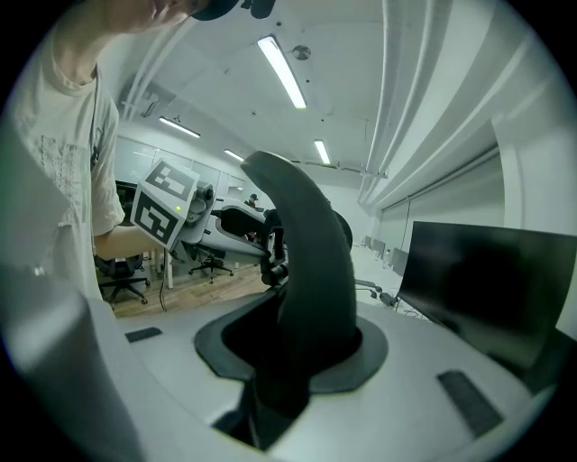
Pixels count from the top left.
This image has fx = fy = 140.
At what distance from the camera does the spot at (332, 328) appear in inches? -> 2.2 inches
